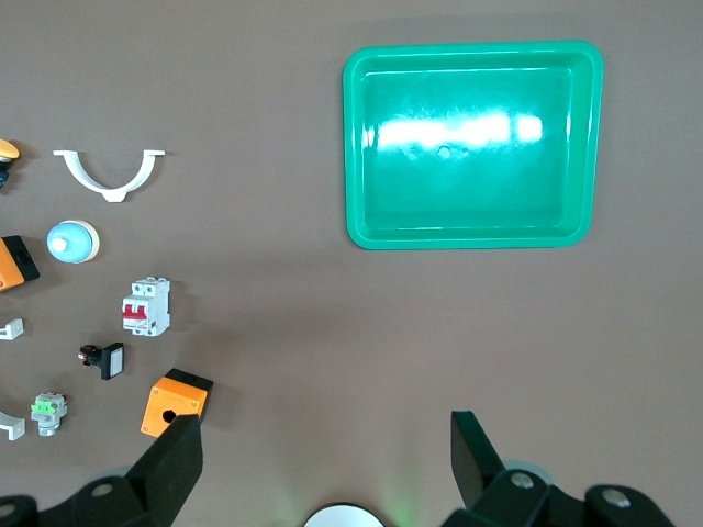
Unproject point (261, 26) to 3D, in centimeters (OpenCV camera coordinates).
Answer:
(-12.4, -32.2, 56.9)

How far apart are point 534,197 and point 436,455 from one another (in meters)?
0.427

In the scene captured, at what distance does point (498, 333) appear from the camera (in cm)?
63.7

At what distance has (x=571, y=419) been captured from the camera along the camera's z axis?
0.659m

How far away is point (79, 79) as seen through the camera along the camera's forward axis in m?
0.591

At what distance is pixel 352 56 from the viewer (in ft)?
1.794

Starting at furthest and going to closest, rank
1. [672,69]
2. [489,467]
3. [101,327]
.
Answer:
[101,327], [672,69], [489,467]

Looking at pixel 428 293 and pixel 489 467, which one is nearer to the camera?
pixel 489 467

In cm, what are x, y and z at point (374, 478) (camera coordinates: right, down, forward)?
(3.3, 34.9, 69.2)

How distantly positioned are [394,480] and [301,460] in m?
0.156

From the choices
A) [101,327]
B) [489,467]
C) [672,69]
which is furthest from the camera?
[101,327]

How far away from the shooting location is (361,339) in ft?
2.124

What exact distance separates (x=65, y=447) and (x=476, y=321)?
70.5cm

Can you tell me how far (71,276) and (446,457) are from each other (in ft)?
2.138

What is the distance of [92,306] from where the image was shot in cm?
65.5

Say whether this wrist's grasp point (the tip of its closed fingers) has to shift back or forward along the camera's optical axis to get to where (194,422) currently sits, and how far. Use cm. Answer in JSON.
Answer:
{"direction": "back", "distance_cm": 2.0}

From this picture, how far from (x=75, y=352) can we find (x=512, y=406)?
696 millimetres

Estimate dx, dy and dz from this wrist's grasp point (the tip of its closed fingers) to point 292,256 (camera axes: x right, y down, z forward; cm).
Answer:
(-7.9, -7.3, 46.4)

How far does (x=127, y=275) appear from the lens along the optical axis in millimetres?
643

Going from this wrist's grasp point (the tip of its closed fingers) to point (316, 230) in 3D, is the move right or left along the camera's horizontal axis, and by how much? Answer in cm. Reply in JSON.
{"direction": "left", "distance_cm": 4.3}

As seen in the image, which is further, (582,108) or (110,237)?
(110,237)

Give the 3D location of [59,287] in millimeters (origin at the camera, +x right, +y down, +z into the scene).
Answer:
(-455, 34, 651)

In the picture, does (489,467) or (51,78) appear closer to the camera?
(489,467)

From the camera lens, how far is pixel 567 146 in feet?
1.908

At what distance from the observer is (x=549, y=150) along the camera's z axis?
1.916 feet

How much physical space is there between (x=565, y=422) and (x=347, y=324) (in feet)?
1.230

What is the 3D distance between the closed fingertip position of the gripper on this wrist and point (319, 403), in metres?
0.533
